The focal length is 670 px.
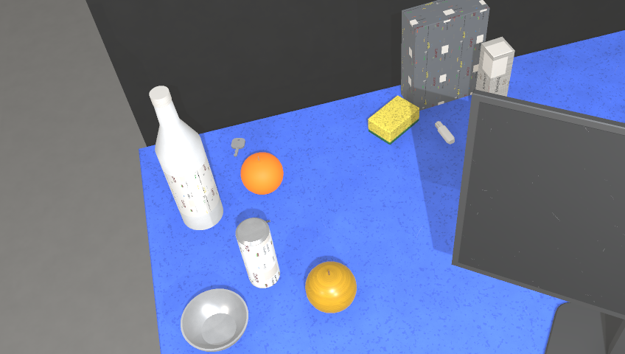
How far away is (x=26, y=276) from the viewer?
2.076m

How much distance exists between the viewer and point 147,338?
1.899m

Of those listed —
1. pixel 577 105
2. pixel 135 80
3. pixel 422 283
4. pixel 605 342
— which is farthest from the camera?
pixel 135 80

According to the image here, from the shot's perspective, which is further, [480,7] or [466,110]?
[466,110]

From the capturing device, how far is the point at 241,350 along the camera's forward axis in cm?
104.6

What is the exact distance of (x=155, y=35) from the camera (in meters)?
1.334

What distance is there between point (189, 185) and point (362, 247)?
0.313 meters

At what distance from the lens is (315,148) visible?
1.307 m

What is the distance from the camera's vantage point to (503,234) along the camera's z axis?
0.840 meters

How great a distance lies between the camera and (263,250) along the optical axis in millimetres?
1032

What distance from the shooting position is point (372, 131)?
1.310 metres

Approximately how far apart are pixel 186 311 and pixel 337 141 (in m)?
0.454

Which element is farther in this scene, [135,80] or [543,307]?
[135,80]

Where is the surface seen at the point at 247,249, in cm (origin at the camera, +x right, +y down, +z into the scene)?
(-10.0, 11.1, 102.4)

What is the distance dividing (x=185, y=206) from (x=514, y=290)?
563 mm

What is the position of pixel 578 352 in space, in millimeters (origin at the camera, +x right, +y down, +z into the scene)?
(392, 257, 983)

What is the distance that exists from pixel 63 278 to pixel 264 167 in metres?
1.151
